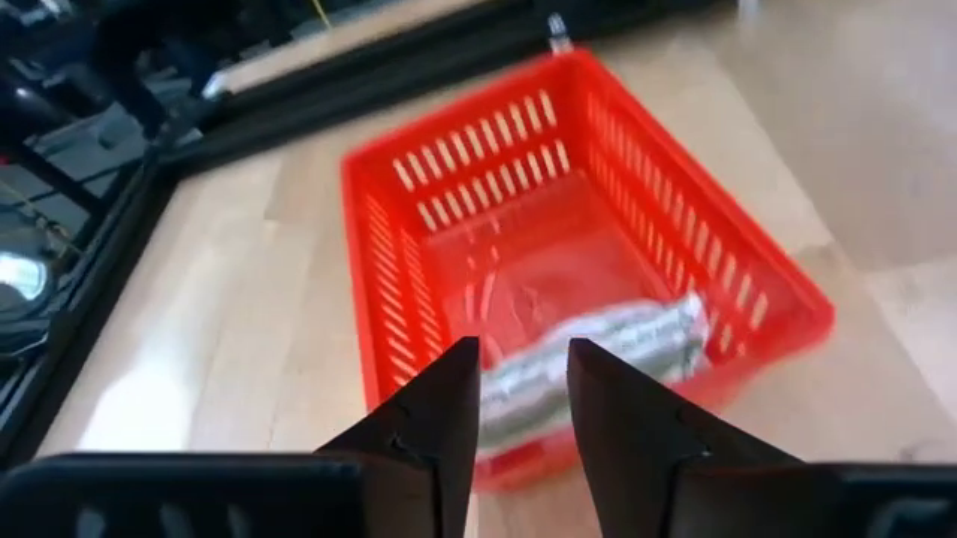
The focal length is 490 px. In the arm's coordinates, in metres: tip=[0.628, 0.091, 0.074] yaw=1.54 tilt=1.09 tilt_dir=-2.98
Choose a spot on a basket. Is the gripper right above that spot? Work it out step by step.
Basket: pixel (536, 211)
Going straight down, the gripper lands at: (590, 464)
Error right in the image ~ -0.007 m
Error up in the image ~ 0.118 m
Image right, in the arm's axes = (cos(yaw), sin(yaw)) = (cos(1.54), sin(1.54)) = (0.031, 1.000)
Image up, in the arm's axes = (-sin(yaw), cos(yaw)) = (-1.000, 0.031)
Move = error right * image right + error up * image up = -0.007 * (0.031, 1.000) + 0.118 * (-1.000, 0.031) = (-0.118, -0.003) m
Goal = tip + move = (0.628, 0.091) + (-0.118, -0.003) = (0.510, 0.088) m
Length of the move = sqrt((-0.118)**2 + (-0.003)**2) = 0.118 m
Lined up (within 0.02 m)? 0.118 >= 0.02, so no
